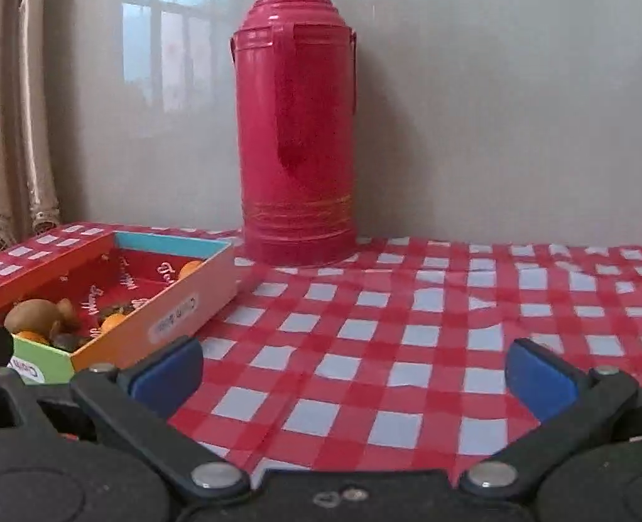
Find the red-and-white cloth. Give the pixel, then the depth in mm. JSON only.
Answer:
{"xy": [494, 339], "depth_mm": 380}

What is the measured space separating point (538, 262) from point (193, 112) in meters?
0.56

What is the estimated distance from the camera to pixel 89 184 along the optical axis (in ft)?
2.71

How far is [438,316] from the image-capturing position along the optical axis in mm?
429

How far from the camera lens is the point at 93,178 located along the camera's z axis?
819mm

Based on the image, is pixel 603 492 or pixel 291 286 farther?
pixel 291 286

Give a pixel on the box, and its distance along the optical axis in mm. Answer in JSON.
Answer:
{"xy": [180, 308], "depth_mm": 389}

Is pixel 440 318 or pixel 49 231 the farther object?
pixel 49 231

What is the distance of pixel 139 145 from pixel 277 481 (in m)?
0.81

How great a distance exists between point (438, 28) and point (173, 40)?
42.6cm

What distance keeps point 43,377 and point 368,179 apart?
1.656ft

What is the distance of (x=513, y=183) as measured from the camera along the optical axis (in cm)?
60.3

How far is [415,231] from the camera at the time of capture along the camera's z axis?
2.189ft

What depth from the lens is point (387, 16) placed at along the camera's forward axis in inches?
22.87

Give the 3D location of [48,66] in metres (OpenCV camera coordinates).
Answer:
(-0.566, -0.383, 0.779)

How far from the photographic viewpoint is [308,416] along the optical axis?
307 mm

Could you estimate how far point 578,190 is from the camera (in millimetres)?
577

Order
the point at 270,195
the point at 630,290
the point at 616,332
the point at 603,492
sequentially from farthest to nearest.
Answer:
the point at 270,195
the point at 630,290
the point at 616,332
the point at 603,492

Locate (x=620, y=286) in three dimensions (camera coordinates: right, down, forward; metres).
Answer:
(0.330, 0.033, 0.442)
